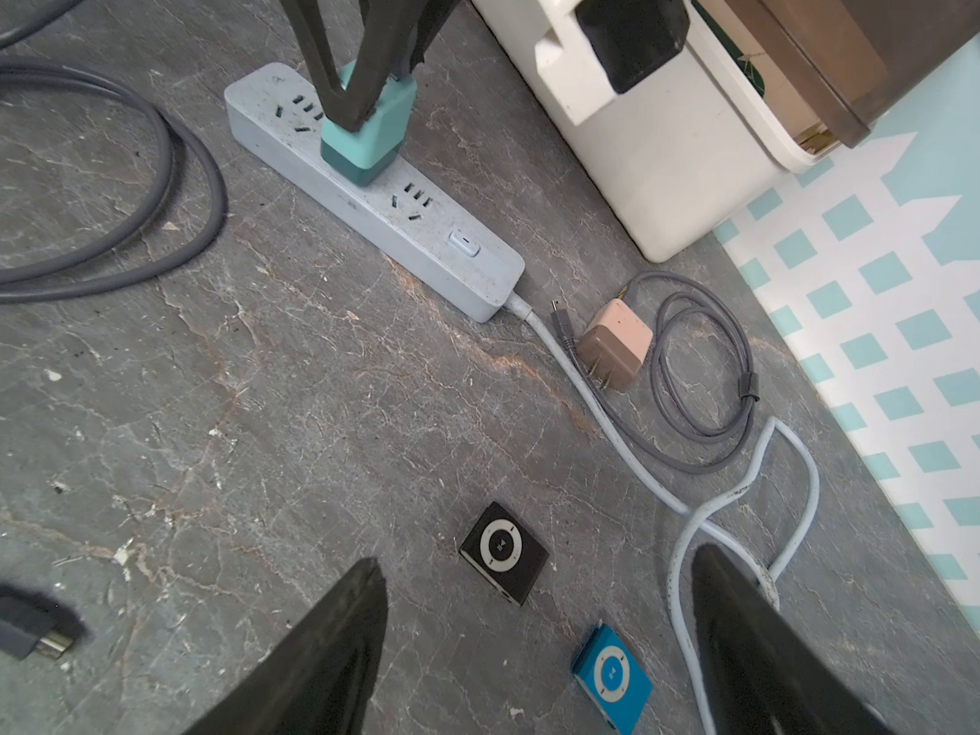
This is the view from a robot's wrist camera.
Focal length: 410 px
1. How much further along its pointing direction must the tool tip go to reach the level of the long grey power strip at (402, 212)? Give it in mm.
177
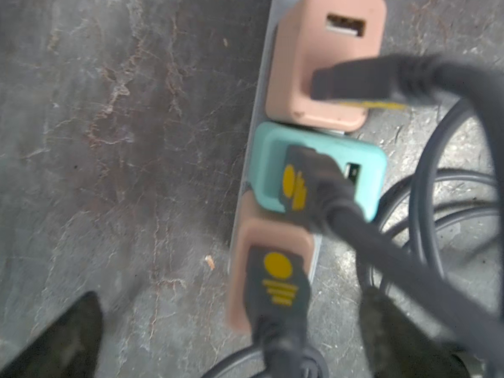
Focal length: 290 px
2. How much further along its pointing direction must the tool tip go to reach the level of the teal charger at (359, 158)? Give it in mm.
18
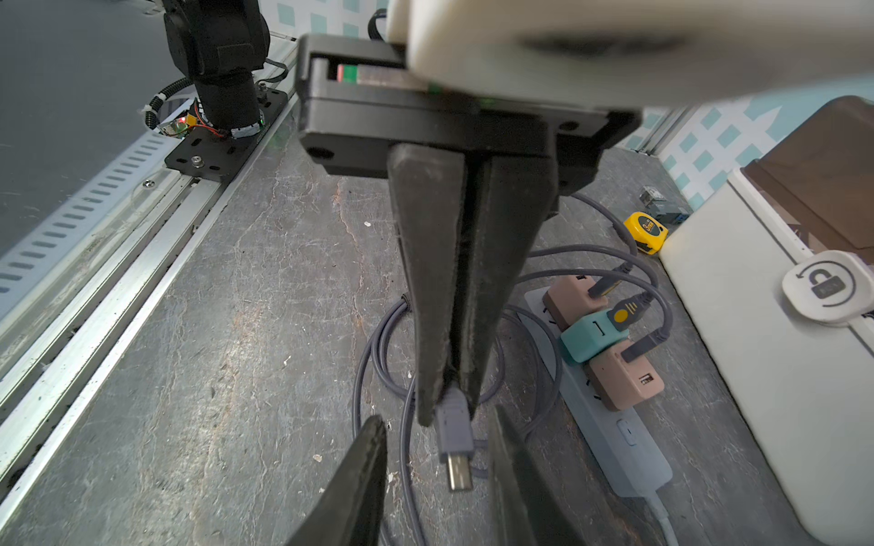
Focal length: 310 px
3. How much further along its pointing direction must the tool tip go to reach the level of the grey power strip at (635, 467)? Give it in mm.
87
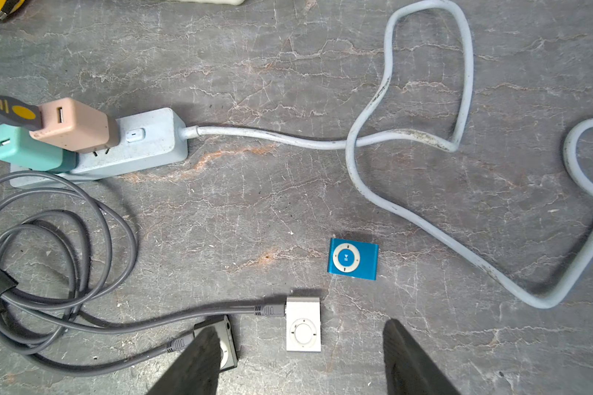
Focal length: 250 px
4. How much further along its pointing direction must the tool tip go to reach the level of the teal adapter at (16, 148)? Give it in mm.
127
